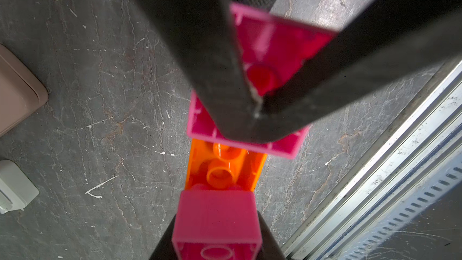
Is the gripper more to the left than the beige case @ (2, 93) is? Reply YES or NO.
Answer: NO
What is the depth gap between the gripper fingertips and the beige case @ (2, 93), along the approach direction only? A rough figure will do.
Answer: 11 cm
Measure how far the pink lego brick @ (216, 234) is from the gripper's fingertips. A rough figure will do.
Answer: 4 cm
My hand camera: how far up or down to the beige case @ (2, 93) from my aim? A rough figure will do.
Answer: up: 3 cm
